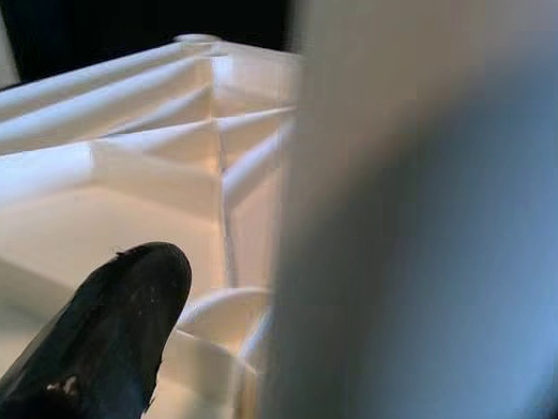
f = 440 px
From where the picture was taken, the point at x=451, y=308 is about 46 mm away.
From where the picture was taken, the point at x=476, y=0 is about 43 mm away.
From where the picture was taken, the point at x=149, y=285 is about 80 mm away.
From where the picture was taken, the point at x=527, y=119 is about 40 mm away.
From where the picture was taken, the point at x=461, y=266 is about 44 mm away.
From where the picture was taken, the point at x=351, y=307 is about 51 mm away.
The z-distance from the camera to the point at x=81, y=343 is 62 mm.
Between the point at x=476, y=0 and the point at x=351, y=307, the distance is 35 mm.
